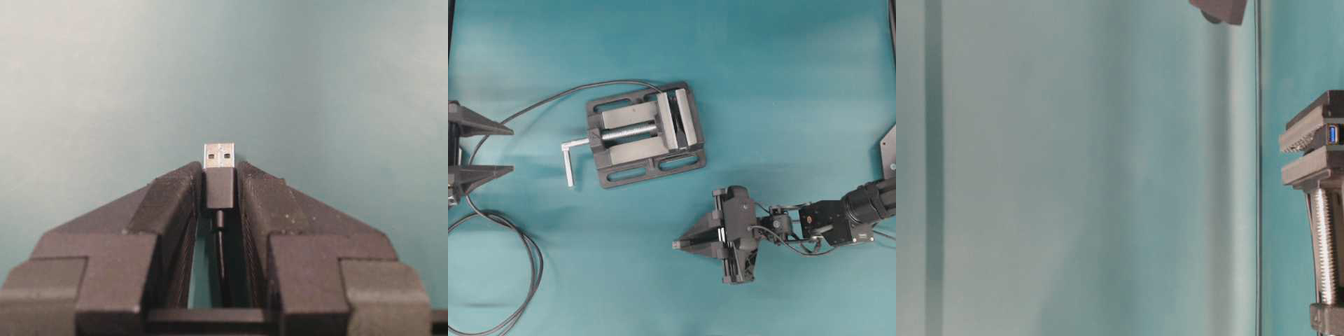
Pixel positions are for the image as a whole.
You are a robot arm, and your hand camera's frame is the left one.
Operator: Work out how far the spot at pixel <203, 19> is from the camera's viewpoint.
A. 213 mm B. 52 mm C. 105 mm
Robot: A
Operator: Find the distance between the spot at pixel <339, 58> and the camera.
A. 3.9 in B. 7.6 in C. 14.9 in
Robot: B
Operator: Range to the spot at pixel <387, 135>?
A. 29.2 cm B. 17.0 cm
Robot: B
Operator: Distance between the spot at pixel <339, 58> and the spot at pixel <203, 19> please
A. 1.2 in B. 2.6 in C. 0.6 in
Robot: B
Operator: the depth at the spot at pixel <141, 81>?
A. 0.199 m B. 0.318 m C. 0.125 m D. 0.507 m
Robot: A
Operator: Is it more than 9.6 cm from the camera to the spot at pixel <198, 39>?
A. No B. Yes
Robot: B
